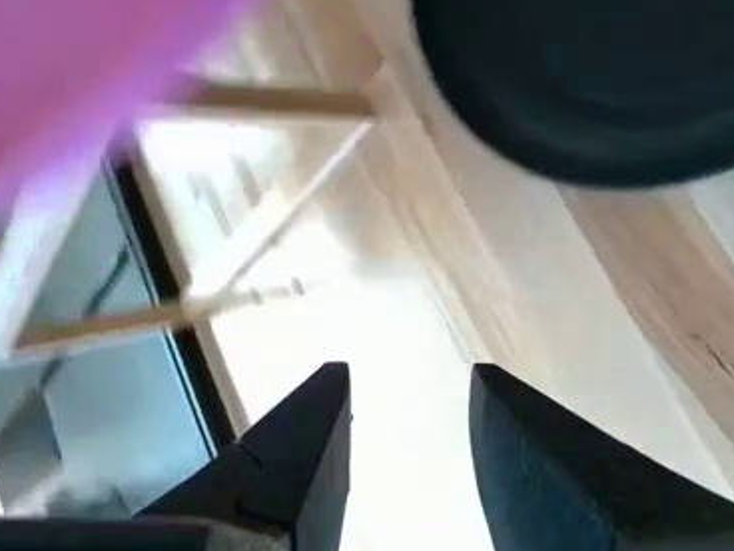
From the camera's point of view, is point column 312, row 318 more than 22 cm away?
yes
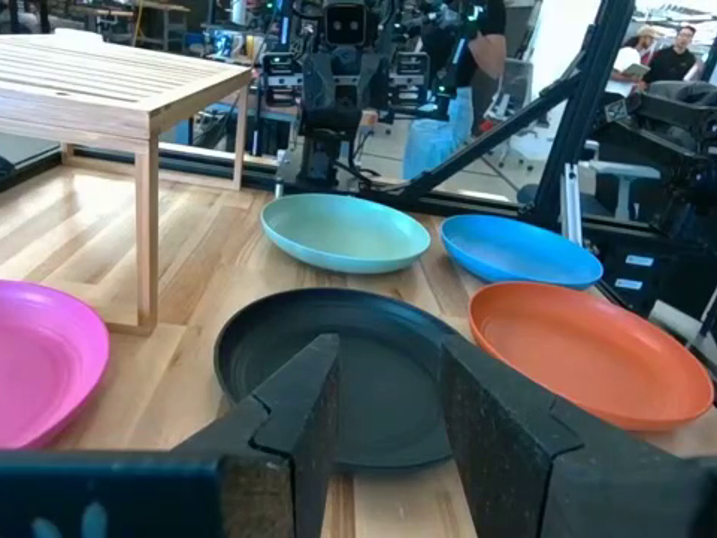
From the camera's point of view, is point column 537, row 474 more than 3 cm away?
yes
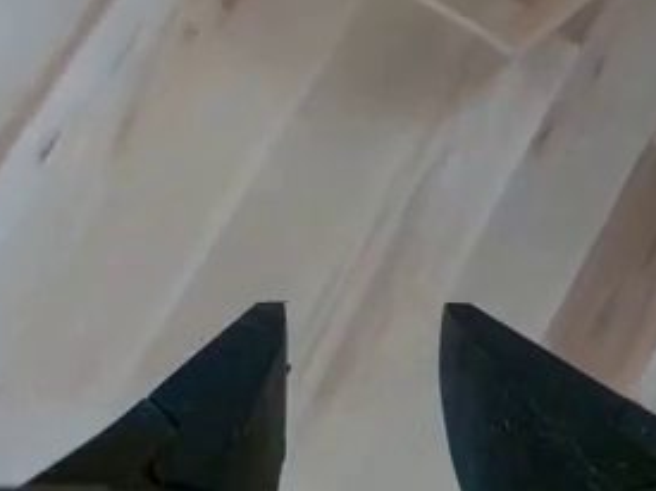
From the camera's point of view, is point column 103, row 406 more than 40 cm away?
no
